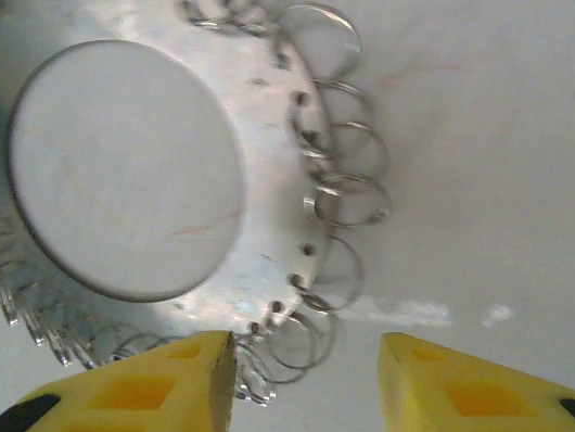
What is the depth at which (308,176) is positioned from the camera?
12.8 centimetres

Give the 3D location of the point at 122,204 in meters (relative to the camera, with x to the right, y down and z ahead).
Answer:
(-0.055, -0.004, 0.144)

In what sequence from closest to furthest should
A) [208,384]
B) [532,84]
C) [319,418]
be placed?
[208,384]
[532,84]
[319,418]

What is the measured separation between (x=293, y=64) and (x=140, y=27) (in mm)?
48

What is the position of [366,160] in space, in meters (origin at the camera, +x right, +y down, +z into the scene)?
(0.023, -0.016, 0.123)

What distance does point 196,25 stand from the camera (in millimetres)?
122

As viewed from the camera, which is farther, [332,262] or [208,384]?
[332,262]

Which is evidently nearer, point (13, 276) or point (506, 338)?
point (506, 338)

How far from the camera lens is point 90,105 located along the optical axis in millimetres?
136

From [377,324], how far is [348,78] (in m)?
0.076

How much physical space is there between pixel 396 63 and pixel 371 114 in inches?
0.60

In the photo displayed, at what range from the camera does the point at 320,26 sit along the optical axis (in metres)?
0.115

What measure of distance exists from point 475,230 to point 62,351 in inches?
6.12

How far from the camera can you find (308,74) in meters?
0.119

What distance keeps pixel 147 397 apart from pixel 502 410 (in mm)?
60

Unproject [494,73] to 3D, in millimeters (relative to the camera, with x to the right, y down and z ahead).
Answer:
(55, -38, 109)

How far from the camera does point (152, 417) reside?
0.062 metres

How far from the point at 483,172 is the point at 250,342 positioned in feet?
0.305

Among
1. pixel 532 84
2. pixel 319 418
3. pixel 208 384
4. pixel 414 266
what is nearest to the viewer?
pixel 208 384

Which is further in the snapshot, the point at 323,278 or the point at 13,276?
the point at 13,276

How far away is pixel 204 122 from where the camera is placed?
130 millimetres

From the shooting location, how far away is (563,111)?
0.354 ft

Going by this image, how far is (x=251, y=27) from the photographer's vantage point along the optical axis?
119 millimetres
